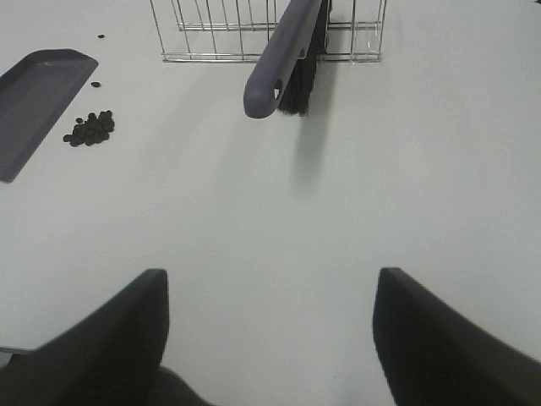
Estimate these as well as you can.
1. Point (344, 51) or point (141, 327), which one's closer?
Point (141, 327).
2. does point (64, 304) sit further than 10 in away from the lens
Yes.
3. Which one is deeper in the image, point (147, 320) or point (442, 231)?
Point (442, 231).
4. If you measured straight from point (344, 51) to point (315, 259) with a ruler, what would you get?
12.9 in.
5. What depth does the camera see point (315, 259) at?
14.8 in.
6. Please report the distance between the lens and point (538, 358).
12.3 in.
